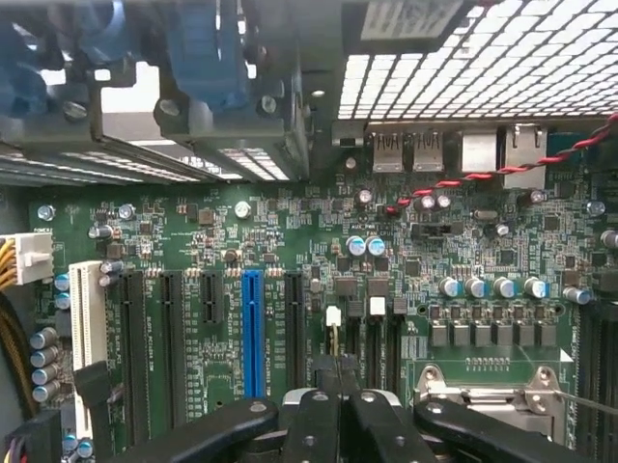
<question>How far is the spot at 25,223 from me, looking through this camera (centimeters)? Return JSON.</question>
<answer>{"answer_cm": 19.2}</answer>
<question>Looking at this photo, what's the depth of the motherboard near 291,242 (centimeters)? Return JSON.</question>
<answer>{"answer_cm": 18.8}</answer>
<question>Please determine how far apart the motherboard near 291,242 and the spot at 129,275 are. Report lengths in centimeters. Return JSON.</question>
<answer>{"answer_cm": 8.0}</answer>
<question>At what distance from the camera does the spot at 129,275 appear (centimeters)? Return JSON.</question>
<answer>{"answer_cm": 18.3}</answer>
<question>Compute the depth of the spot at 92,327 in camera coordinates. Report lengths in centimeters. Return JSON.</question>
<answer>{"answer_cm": 18.2}</answer>
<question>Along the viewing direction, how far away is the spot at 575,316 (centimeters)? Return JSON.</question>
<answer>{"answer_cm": 18.5}</answer>
